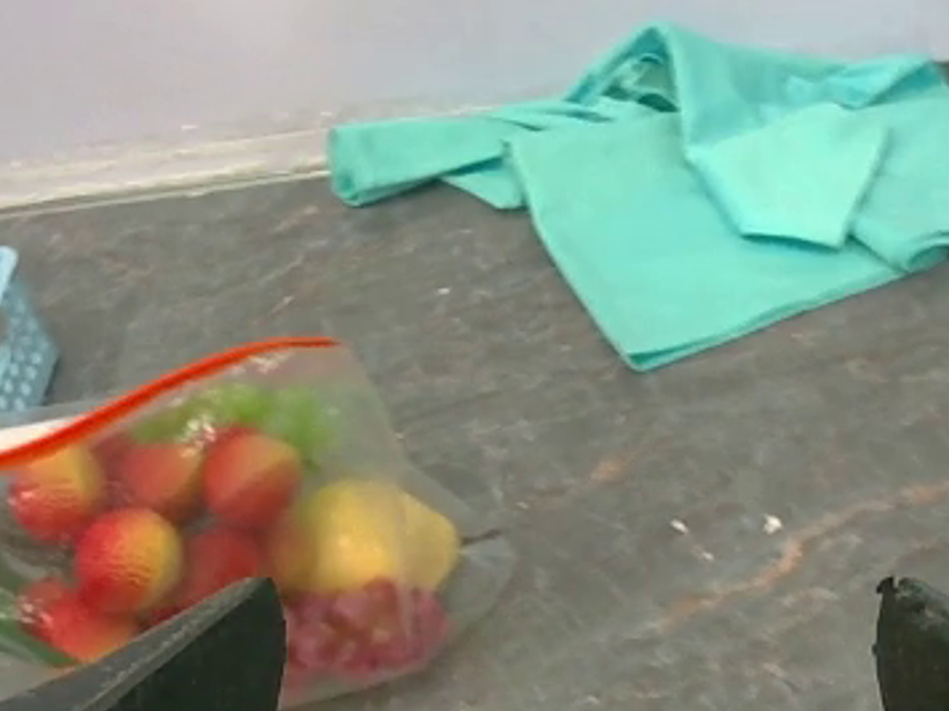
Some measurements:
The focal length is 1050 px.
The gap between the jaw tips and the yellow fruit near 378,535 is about 321 millimetres.
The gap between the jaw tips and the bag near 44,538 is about 298 millimetres.
